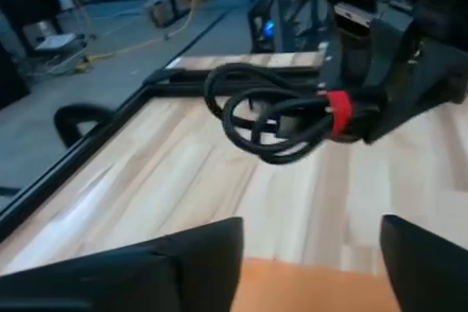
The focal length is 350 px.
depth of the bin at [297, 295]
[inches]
10.8
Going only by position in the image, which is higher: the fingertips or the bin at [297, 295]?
the fingertips
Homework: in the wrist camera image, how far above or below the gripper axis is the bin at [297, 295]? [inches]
down 5.2
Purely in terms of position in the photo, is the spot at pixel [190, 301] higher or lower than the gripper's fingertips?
lower
